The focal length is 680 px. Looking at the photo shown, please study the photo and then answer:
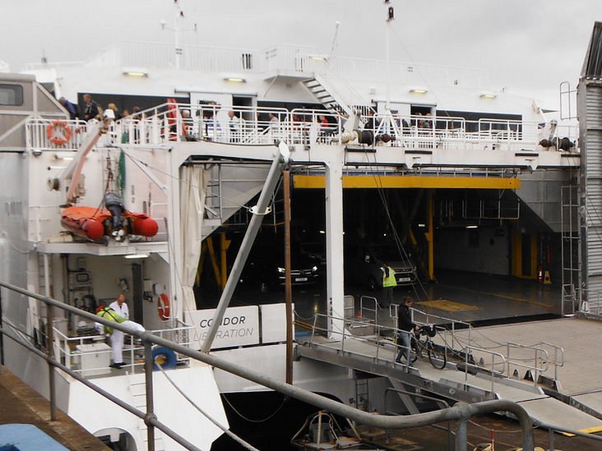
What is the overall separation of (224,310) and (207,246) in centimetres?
1229

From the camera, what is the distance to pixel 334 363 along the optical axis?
53.6ft

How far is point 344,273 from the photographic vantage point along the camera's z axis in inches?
1144

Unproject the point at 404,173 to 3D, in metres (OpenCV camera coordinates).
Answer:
(3.64, -1.83, 24.07)

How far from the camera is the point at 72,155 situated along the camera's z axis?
15.9m

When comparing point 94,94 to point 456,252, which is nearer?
point 94,94

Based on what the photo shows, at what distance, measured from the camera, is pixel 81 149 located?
46.7 feet

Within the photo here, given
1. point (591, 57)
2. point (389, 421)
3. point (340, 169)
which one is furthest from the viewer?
point (591, 57)

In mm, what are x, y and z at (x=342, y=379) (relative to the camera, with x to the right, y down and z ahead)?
(1044, 3866, 17133)

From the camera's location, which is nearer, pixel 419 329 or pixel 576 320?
pixel 419 329

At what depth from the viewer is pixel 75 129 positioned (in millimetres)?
16523

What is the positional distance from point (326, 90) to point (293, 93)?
1.60 m

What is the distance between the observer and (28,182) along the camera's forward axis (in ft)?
50.8

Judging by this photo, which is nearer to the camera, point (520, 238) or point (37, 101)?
point (37, 101)

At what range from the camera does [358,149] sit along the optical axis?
18574mm

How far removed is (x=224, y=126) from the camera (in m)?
21.2

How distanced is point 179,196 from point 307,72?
10.5m

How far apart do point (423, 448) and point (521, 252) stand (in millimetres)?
20396

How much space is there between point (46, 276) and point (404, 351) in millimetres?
8353

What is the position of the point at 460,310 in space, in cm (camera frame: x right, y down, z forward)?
(525, 278, 2238)

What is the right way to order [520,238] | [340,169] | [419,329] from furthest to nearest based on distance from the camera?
[520,238]
[340,169]
[419,329]

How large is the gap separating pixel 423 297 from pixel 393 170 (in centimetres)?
511

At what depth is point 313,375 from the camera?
56.2ft
